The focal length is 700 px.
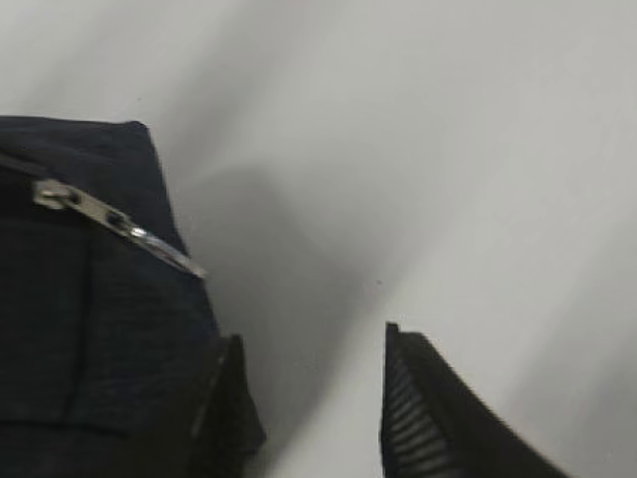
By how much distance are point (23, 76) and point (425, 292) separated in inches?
14.72

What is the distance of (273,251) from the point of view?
28.9cm

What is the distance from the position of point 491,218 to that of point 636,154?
5.0 cm

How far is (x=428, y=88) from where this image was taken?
0.294 meters

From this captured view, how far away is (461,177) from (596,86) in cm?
5.7

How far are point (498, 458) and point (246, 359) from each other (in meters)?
0.195

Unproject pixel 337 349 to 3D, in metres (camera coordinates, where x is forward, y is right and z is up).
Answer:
(0.248, 0.007, -0.039)

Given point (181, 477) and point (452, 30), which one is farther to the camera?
point (452, 30)

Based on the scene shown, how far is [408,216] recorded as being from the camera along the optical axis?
26.3cm

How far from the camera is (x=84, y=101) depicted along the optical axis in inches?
17.03

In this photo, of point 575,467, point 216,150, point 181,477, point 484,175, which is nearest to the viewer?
point 181,477

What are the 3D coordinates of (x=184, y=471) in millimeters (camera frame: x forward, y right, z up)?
(77, -15, -25)

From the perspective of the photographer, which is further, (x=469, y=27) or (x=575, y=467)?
(x=469, y=27)

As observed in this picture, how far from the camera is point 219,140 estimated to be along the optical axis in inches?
13.73

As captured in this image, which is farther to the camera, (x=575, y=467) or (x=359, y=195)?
(x=359, y=195)

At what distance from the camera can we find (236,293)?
0.288m

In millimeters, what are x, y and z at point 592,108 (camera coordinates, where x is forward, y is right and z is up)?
(248, 97, 46)

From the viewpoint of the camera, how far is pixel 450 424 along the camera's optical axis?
86mm

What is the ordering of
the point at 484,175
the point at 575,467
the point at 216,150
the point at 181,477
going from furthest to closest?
the point at 216,150, the point at 484,175, the point at 575,467, the point at 181,477

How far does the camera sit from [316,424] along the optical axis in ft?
0.777

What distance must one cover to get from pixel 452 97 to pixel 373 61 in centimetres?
5.2

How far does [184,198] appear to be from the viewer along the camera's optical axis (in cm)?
33.8

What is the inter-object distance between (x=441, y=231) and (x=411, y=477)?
16.3cm
